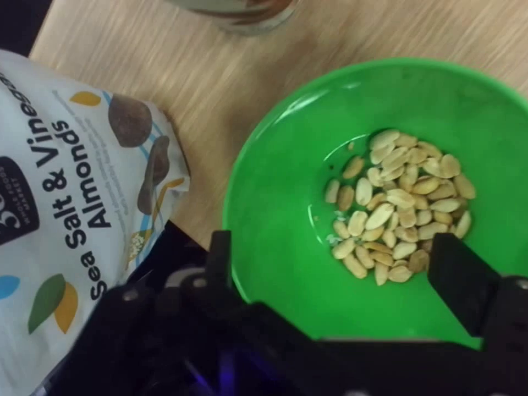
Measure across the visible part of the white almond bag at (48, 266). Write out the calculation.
Actual size ~ 12.9 cm
Opposite edges: (48, 71), (48, 374)
Apparent size = 374 - 71 = 303 px
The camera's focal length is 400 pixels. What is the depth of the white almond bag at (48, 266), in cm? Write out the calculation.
Depth = focal length * actual size / apparent size = 400 * 12.9 / 303 = 17.0 cm
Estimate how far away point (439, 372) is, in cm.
8.6
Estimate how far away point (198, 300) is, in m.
0.110
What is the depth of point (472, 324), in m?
0.133
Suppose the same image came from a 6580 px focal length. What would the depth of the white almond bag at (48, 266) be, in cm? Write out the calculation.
Depth = focal length * actual size / apparent size = 6580 * 12.9 / 303 = 280.1 cm
